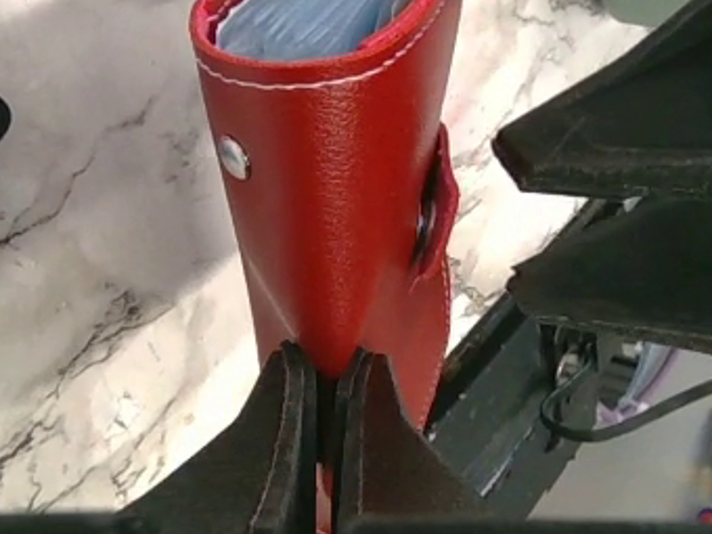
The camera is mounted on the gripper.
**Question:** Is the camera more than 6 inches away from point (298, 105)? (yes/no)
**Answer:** No.

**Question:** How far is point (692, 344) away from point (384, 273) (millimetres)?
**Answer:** ~72 millimetres

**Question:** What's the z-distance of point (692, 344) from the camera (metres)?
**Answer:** Close to 0.164 metres.

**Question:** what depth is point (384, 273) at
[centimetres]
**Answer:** Its depth is about 13.3 centimetres.

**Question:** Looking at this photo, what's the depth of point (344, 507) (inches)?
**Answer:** Roughly 3.1 inches from the viewpoint.

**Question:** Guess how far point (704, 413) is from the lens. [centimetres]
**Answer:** Around 74.1 centimetres.

